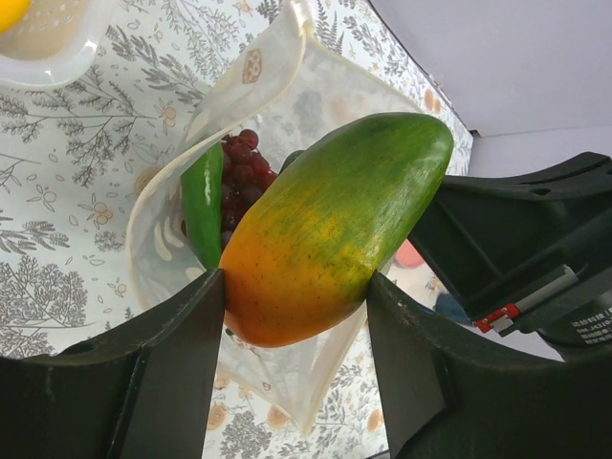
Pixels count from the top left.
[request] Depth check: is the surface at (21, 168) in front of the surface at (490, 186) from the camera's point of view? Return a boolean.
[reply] False
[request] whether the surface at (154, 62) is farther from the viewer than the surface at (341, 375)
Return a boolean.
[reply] False
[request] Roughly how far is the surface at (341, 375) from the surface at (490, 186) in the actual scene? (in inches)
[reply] roughly 18.5 inches
